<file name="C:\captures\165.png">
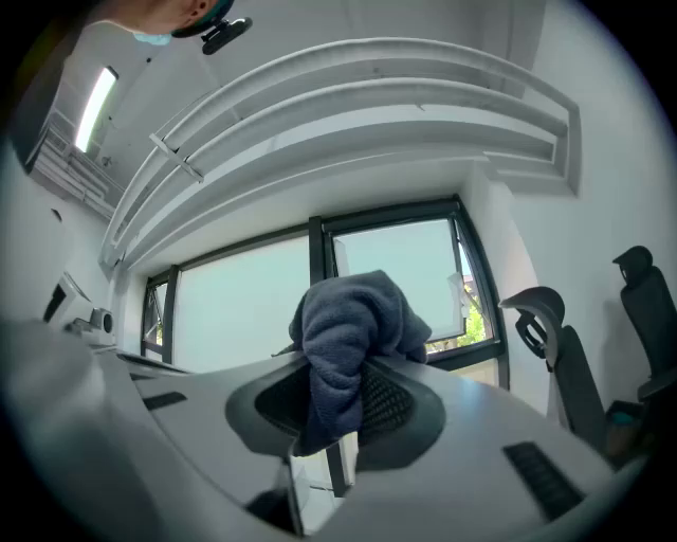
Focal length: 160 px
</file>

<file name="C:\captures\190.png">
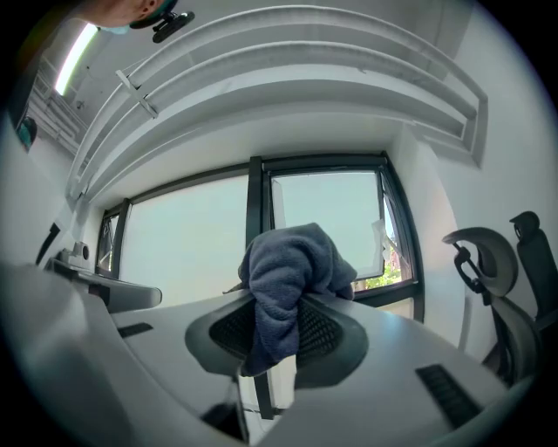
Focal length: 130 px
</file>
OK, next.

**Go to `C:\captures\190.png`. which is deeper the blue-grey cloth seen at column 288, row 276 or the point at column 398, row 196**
the point at column 398, row 196

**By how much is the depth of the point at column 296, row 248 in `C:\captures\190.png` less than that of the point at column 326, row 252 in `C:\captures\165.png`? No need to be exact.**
32 in

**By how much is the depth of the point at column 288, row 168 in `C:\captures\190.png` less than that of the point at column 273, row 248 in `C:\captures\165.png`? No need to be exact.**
12 in

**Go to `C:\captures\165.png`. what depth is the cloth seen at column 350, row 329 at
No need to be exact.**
approx. 3 in

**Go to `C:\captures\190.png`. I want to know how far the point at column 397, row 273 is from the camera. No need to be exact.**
approx. 29 in

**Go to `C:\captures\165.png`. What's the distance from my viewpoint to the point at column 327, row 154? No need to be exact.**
approx. 29 in

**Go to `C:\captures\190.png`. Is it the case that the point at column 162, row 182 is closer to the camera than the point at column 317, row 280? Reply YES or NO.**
NO

